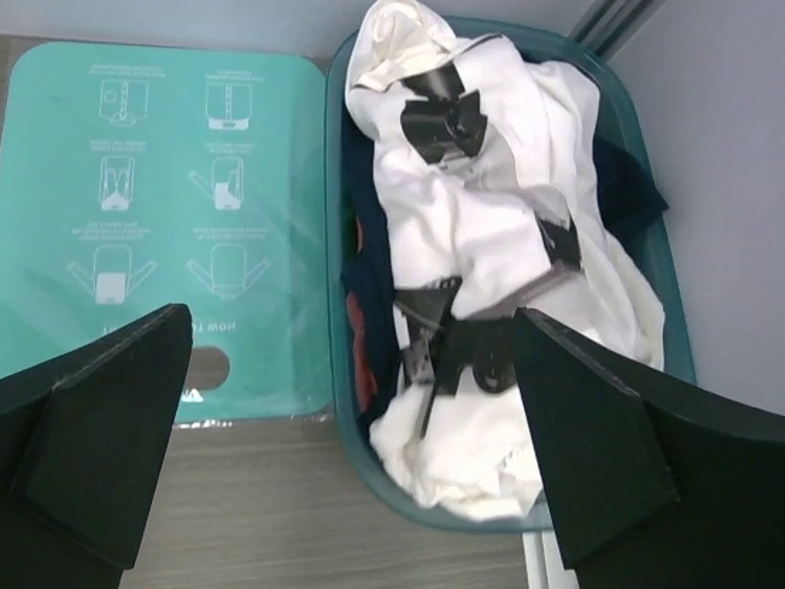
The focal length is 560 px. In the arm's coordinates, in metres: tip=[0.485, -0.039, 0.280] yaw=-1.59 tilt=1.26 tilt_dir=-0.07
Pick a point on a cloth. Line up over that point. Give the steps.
Cloth: at (467, 188)
Going straight down, the gripper lands at: (287, 412)
Offset right in the picture ~ 0.094 m
Offset up in the picture ~ 0.120 m
Picture right, in the arm's axes = (cos(yaw), sin(yaw)) = (cos(-1.59), sin(-1.59)) = (-0.019, -1.000)
Picture up, in the arm's axes = (-sin(yaw), cos(yaw)) = (1.000, -0.019)
Move = offset right * picture right + offset up * picture up = 0.094 * (-0.019, -1.000) + 0.120 * (1.000, -0.019) = (0.118, -0.096) m
Target = tip + move = (0.485, -0.039) + (0.118, -0.096) = (0.603, -0.135) m
Length of the move = sqrt(0.118**2 + (-0.096)**2) = 0.152 m
Lined up before the move (within 0.02 m)? 0.152 >= 0.02, so no
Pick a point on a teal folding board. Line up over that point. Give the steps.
Teal folding board: at (162, 171)
Going straight down, the gripper lands at: (287, 412)
Offset right in the picture ~ -0.106 m
Offset up in the picture ~ 0.174 m
Picture right, in the arm's axes = (cos(yaw), sin(yaw)) = (cos(-1.59), sin(-1.59)) = (-0.019, -1.000)
Picture up, in the arm's axes = (-sin(yaw), cos(yaw)) = (1.000, -0.019)
Move = offset right * picture right + offset up * picture up = -0.106 * (-0.019, -1.000) + 0.174 * (1.000, -0.019) = (0.176, 0.103) m
Target = tip + move = (0.485, -0.039) + (0.176, 0.103) = (0.661, 0.064) m
Length of the move = sqrt(0.176**2 + 0.103**2) = 0.204 m
Lined up before the move (within 0.02 m)? 0.204 >= 0.02, so no
